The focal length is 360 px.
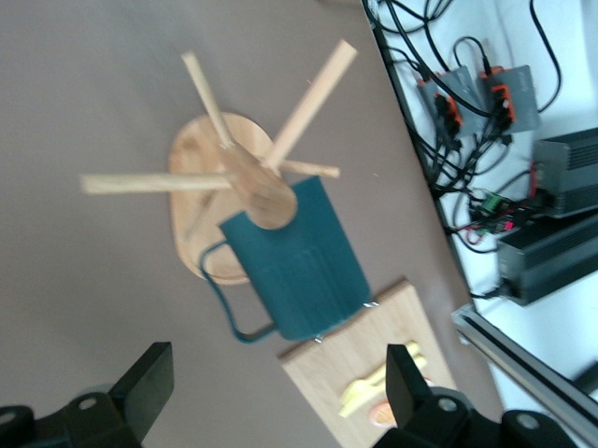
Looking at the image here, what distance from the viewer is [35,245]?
1.352ft

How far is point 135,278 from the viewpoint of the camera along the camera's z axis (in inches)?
18.05

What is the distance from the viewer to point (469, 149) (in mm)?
534

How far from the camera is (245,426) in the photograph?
0.59 metres

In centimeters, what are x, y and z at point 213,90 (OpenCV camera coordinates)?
(-10.2, -15.9, 41.5)

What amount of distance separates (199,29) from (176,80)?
0.06 metres

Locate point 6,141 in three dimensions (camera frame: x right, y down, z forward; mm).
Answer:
(-307, -90, 373)

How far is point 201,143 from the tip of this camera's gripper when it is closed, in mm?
321

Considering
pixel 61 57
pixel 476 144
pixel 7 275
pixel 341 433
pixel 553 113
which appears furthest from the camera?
pixel 341 433

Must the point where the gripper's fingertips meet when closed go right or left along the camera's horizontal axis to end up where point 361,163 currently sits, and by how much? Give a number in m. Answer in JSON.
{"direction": "right", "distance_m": 0.091}

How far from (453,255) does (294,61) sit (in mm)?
397

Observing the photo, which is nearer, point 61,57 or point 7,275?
point 61,57

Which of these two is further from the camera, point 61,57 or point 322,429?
point 322,429

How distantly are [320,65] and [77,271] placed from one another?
0.39m

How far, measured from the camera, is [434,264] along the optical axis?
1.937 feet

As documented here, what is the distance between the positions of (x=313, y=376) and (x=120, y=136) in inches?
17.29

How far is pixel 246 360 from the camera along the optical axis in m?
0.55

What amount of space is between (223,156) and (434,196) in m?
0.36

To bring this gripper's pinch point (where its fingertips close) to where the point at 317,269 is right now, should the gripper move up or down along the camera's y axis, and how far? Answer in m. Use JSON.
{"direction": "up", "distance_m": 0.036}

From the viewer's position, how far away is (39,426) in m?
0.10

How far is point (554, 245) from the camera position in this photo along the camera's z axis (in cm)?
58.8

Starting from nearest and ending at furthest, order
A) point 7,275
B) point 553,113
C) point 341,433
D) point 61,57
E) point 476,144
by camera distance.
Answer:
1. point 61,57
2. point 7,275
3. point 476,144
4. point 553,113
5. point 341,433

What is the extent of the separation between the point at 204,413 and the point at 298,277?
43.9 cm

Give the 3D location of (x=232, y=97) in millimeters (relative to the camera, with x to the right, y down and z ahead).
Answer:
(-82, -153, 423)

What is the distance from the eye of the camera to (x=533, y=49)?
52.0 centimetres

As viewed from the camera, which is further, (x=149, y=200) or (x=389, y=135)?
(x=389, y=135)

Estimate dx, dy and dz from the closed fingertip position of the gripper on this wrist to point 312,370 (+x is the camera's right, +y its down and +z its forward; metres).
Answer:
(0.027, 0.162, 0.404)
